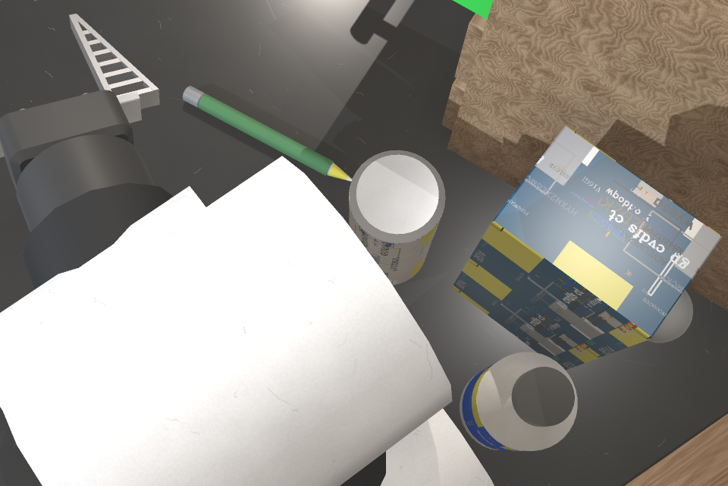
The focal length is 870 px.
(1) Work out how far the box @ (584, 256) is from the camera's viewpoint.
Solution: 0.420 m
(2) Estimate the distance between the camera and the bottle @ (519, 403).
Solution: 0.444 m
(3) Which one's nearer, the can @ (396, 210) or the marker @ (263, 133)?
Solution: The can
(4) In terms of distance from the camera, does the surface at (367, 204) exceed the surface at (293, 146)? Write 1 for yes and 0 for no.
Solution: 0
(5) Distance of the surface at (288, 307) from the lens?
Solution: 0.269 m
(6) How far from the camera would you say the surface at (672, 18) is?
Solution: 0.355 m
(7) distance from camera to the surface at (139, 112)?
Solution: 0.512 m
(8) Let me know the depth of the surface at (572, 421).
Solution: 0.482 m
